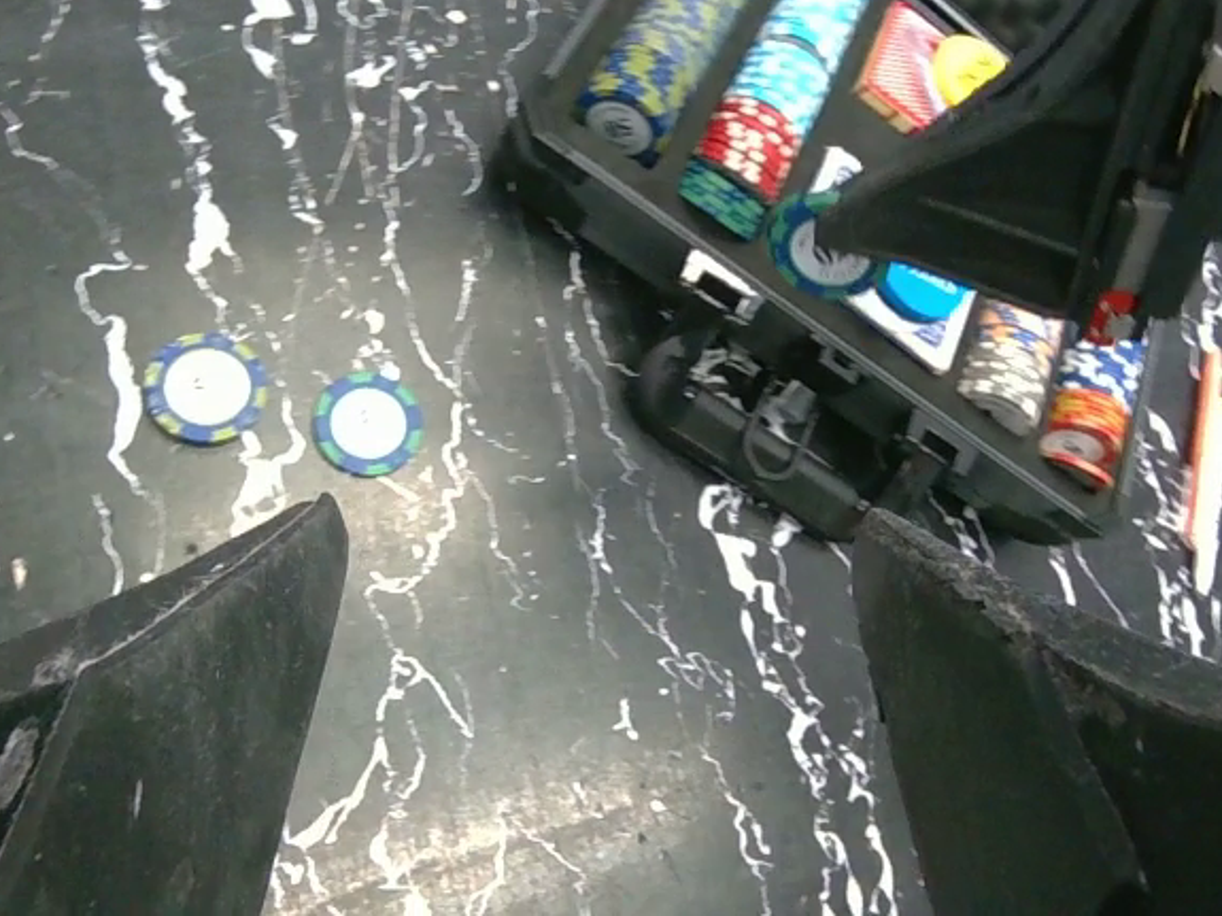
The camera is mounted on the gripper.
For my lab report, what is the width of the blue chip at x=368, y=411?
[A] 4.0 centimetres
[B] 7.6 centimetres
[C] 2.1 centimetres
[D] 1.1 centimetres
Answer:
A
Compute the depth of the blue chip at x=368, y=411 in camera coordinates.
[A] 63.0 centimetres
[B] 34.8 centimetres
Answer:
B
